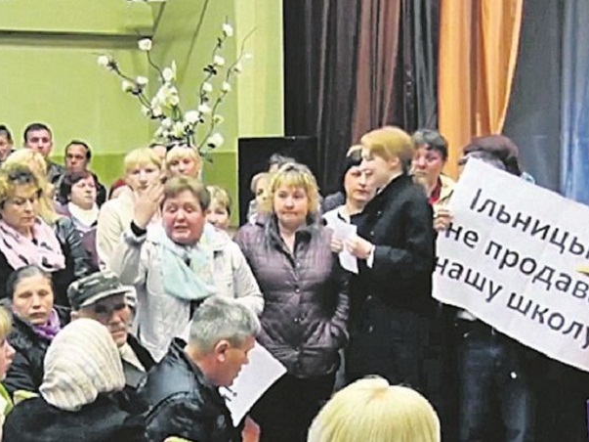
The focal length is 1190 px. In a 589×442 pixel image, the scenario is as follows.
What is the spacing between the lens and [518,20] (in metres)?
6.90

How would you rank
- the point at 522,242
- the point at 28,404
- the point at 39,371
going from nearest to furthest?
the point at 28,404 → the point at 39,371 → the point at 522,242

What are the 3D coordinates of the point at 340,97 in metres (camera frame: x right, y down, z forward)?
(0.30, -0.82, 7.90)

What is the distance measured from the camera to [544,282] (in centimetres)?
476

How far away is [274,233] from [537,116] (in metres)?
2.71

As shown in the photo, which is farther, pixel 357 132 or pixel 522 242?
pixel 357 132

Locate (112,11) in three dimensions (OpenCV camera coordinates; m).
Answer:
(-1.36, -1.57, 8.93)

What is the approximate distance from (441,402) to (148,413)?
2208mm

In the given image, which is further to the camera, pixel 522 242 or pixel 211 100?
pixel 211 100

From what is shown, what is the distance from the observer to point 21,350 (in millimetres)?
3971

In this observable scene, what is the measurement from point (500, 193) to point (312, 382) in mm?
1082

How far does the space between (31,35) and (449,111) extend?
3.37m

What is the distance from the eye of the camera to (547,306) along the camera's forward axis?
187 inches

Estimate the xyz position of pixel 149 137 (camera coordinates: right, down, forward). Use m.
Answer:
(-1.11, -0.64, 9.14)

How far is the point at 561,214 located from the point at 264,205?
1202 mm

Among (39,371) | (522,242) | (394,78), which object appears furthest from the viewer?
(394,78)

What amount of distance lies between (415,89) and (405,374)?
9.61ft

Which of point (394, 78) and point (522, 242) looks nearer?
point (522, 242)

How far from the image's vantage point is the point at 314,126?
809 cm

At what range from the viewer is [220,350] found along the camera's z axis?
3.32m

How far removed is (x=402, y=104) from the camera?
748 centimetres

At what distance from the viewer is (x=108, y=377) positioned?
300 cm

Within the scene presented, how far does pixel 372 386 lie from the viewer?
2310 millimetres
